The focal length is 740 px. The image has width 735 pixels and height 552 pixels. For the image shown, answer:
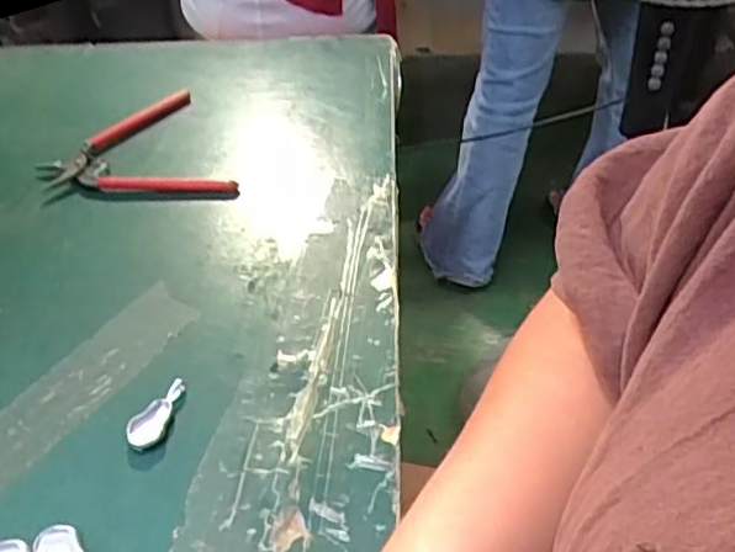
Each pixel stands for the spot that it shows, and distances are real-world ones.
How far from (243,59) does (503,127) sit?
0.710 meters

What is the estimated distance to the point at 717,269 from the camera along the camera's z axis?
0.653 feet

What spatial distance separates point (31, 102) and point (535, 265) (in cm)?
120.9

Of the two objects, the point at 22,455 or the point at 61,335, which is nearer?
the point at 22,455

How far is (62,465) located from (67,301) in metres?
0.120

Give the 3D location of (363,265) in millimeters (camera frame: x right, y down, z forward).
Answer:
(-3, -6, 454)

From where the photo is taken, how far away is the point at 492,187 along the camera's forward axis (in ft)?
4.430

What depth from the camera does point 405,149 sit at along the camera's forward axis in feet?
6.385

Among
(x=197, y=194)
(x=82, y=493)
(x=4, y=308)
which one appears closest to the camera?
(x=82, y=493)

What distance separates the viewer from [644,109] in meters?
0.925

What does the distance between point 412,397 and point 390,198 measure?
0.877 m

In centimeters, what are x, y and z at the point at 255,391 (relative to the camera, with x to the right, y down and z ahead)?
(-5.8, 6.0, 38.1)

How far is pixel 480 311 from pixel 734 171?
1.313m

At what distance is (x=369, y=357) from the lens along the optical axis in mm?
398

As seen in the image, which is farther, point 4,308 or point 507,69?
point 507,69

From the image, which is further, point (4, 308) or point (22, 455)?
point (4, 308)

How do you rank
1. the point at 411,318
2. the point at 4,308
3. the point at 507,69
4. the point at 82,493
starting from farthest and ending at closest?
1. the point at 411,318
2. the point at 507,69
3. the point at 4,308
4. the point at 82,493

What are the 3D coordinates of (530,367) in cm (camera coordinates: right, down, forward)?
(6.8, 3.8, 30.6)

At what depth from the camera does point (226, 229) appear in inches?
18.95

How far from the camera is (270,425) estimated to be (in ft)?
1.196

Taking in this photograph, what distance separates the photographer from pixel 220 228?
0.482 m

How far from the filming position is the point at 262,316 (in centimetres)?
42.2

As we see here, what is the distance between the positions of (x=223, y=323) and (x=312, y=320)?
51 millimetres
